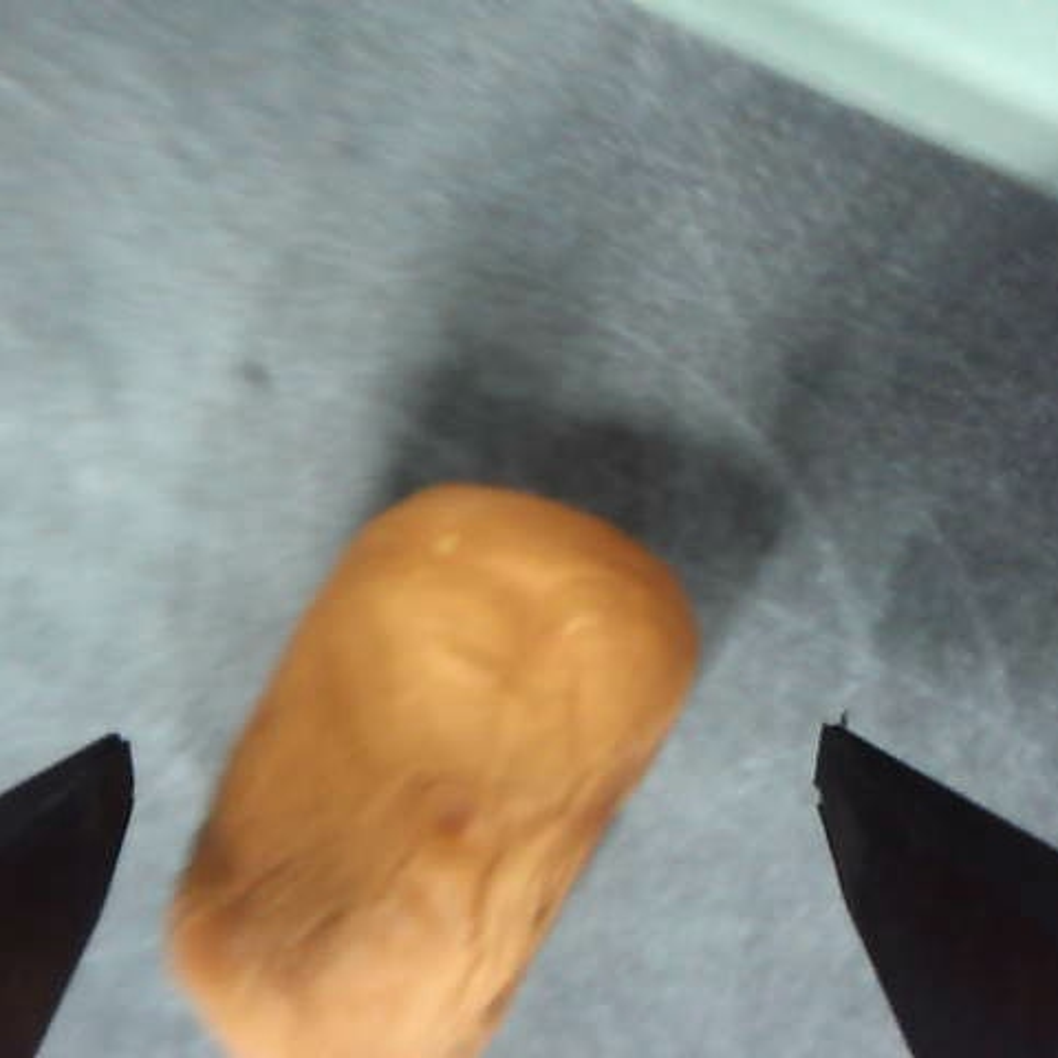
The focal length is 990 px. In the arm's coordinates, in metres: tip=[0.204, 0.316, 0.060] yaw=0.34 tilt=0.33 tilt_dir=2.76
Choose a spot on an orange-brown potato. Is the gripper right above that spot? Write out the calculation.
Orange-brown potato: at (479, 684)
Where the gripper would land: (481, 764)
Error right in the image ≈ 0.002 m
Error up in the image ≈ 0.014 m
Image right, in the arm's axes = (cos(yaw), sin(yaw)) = (cos(0.34), sin(0.34)) = (0.943, 0.333)
Image up, in the arm's axes = (-sin(yaw), cos(yaw)) = (-0.333, 0.943)
Move = error right × image right + error up × image up = 0.002 × (0.943, 0.333) + 0.014 × (-0.333, 0.943) = (-0.003, 0.014) m
New position = tip + move = (0.204, 0.316) + (-0.003, 0.014) = (0.201, 0.330) m
Distance to move = √((-0.003)² + 0.014²) = 0.014 m
Lined up (within 0.02 m)? 0.014 < 0.02, so yes
